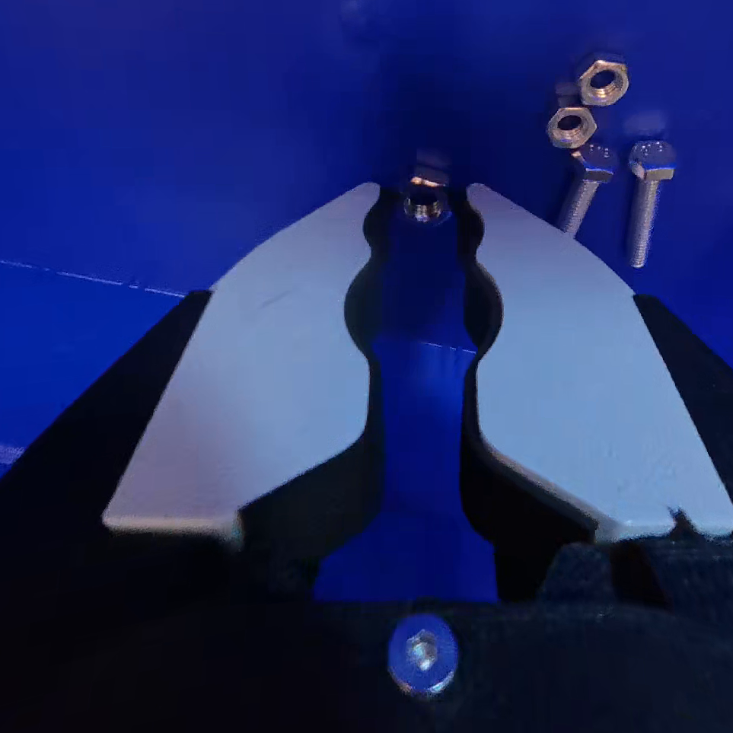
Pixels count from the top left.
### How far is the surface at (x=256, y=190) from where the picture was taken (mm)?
146mm

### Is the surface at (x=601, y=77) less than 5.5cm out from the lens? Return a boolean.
false

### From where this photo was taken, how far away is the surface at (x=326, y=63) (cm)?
11.6cm

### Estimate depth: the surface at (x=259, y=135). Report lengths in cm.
13.3cm

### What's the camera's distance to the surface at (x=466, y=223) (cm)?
11.7cm

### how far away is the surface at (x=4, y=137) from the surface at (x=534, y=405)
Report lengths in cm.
13.5cm

